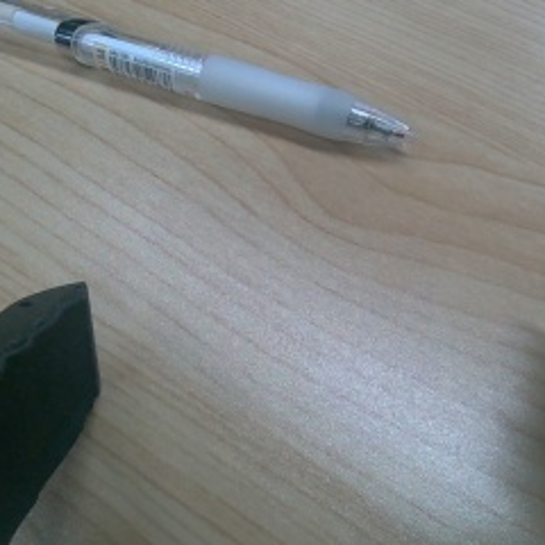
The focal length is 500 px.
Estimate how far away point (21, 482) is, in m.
0.065
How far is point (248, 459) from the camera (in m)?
0.091
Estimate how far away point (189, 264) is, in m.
0.110
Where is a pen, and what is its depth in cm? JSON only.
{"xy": [212, 78], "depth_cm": 12.3}
